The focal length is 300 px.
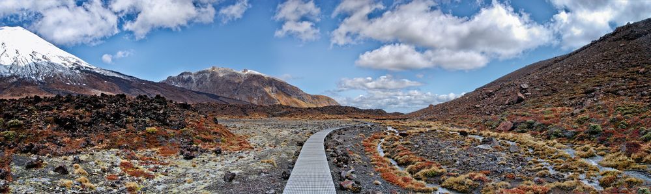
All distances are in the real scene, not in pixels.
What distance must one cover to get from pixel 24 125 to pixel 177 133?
30.4 ft

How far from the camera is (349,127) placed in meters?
53.7

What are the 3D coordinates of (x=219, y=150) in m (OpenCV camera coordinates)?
(-8.30, 4.23, 23.53)

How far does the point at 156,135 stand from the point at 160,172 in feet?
24.8

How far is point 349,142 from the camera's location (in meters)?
35.5

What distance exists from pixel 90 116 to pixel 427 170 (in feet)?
82.6

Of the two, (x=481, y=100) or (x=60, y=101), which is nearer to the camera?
(x=60, y=101)

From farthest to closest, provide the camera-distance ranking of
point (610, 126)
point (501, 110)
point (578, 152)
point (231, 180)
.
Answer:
point (501, 110)
point (610, 126)
point (578, 152)
point (231, 180)

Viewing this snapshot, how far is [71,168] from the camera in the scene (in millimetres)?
14789

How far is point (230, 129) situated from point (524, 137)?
37.3 meters

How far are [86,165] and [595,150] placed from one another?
3260 cm

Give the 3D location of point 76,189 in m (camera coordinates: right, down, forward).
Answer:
(-10.90, 4.04, 13.10)

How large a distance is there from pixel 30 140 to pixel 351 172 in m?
19.5

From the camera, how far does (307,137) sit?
36.8 metres

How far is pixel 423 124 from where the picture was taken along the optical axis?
6581 centimetres

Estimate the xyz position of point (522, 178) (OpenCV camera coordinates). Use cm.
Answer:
(1146, 472, 1742)

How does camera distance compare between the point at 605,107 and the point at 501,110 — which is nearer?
the point at 605,107

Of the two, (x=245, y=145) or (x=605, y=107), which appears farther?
(x=605, y=107)

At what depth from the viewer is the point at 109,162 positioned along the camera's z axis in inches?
661

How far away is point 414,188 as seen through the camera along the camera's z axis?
1648 cm

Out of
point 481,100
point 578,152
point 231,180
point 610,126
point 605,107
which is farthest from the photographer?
point 481,100

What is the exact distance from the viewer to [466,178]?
17578 mm

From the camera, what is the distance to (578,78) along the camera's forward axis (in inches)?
2172
